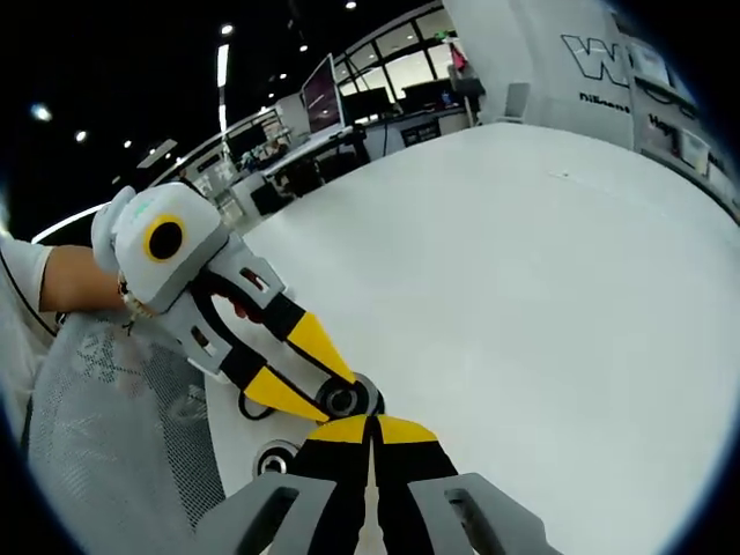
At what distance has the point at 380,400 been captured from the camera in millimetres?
138

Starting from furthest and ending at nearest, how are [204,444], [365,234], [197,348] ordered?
[365,234] → [204,444] → [197,348]

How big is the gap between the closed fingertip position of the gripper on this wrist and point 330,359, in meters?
0.039

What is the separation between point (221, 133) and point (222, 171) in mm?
918

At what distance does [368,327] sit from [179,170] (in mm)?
6025

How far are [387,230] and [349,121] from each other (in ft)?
1.484

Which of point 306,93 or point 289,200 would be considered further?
point 289,200

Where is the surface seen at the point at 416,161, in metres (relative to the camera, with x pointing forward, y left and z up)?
(0.489, -0.099, 0.303)

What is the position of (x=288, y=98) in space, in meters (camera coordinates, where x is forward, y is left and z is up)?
(3.693, 1.785, 4.145)

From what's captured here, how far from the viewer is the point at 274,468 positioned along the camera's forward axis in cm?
10.8

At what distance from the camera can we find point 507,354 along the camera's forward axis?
0.135 meters

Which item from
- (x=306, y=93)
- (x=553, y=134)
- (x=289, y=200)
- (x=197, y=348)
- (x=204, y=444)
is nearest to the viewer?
(x=197, y=348)

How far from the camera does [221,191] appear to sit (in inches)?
161.90

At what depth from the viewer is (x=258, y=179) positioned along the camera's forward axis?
9.853ft

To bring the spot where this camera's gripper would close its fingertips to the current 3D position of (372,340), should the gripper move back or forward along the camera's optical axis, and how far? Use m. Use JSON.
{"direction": "forward", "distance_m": 0.054}

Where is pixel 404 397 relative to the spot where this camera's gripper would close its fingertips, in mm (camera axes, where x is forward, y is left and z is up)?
(14, -15, -1)

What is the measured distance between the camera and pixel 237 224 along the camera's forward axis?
139.31 inches

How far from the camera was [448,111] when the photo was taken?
5.346ft

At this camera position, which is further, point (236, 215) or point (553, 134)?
point (236, 215)

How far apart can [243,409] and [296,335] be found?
100mm

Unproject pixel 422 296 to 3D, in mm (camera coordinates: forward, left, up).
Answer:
(194, -40, -1)

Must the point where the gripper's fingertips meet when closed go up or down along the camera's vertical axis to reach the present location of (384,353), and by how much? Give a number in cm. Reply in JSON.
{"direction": "up", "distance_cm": 2.1}

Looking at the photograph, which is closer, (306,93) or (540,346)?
(540,346)

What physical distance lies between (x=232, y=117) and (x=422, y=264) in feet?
18.369

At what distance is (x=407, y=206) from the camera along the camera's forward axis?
1.056ft

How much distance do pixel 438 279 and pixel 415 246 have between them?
0.192ft

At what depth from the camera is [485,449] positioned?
10.1 centimetres
